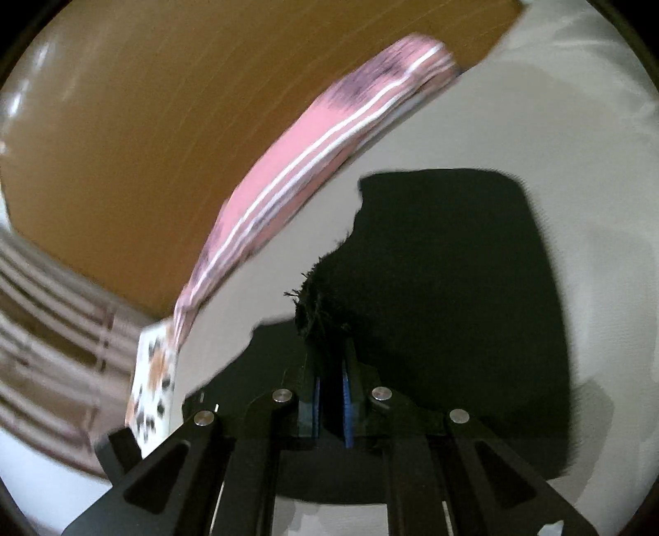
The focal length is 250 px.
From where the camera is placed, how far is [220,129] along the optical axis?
0.49m

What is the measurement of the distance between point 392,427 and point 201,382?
23.55 inches

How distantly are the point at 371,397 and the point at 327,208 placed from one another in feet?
1.21

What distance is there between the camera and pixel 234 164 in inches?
22.74

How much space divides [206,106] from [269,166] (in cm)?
24.3

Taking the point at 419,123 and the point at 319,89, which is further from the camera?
the point at 319,89

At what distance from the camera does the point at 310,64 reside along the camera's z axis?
0.39m

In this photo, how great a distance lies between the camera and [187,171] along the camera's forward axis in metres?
0.57

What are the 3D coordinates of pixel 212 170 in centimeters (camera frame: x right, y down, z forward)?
(-30.5, -29.2, 57.9)

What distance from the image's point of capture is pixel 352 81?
0.36 meters

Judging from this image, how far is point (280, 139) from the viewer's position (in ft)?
1.47

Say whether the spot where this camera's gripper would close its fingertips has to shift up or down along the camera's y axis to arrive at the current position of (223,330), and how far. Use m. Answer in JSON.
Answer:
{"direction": "down", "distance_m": 0.076}

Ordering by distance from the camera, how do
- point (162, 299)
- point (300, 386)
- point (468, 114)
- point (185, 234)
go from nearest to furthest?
point (300, 386) < point (468, 114) < point (185, 234) < point (162, 299)

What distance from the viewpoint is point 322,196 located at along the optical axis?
43.9 cm

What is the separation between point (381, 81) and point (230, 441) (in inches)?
18.76

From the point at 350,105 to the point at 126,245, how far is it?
0.90m

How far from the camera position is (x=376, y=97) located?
0.33 metres

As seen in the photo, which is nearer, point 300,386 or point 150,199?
point 300,386

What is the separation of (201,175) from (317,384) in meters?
0.68

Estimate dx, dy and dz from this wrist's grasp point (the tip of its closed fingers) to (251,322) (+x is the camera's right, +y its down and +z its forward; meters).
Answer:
(-0.141, 0.039, 0.314)

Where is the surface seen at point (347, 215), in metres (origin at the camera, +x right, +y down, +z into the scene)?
(0.028, -0.094, 0.363)

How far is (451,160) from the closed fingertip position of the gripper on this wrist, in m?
0.27

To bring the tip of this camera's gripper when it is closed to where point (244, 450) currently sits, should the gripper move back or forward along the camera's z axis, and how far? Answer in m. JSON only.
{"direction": "back", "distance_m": 0.074}

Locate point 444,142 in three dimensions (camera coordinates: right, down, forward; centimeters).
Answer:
(15.3, -18.2, 27.5)

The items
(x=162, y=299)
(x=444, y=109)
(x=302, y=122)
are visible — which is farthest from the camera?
(x=162, y=299)

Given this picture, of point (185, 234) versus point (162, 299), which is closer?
point (185, 234)

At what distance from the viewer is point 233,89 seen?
41.5 cm
